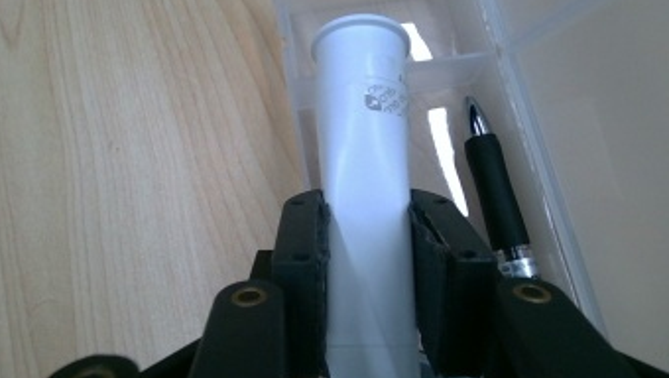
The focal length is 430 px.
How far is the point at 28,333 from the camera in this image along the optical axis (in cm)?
13.3

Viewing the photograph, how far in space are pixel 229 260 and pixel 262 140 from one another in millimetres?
44

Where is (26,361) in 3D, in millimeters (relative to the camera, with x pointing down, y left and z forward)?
(54, 96, 131)

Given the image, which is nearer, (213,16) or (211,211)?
(211,211)

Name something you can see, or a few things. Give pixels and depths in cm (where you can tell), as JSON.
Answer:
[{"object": "white tube", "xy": [366, 146]}, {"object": "black pen", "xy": [496, 188], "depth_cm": 13.7}, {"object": "clear plastic box", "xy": [514, 75]}]

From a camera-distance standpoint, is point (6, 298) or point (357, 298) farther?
point (6, 298)

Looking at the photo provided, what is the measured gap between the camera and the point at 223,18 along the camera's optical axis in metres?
0.167

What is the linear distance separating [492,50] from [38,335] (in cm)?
18.1

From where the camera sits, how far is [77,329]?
134mm

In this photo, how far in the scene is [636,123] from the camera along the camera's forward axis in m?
0.153

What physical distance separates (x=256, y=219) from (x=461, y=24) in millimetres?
109

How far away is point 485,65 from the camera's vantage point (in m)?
0.157

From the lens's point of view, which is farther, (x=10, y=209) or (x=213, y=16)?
(x=213, y=16)

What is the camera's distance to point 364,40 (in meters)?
0.084

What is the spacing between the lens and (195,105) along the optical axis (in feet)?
0.513

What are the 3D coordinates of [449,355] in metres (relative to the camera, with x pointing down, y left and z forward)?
(0.027, -0.019, 0.070)

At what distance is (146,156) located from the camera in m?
0.150

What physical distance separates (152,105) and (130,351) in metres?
0.085
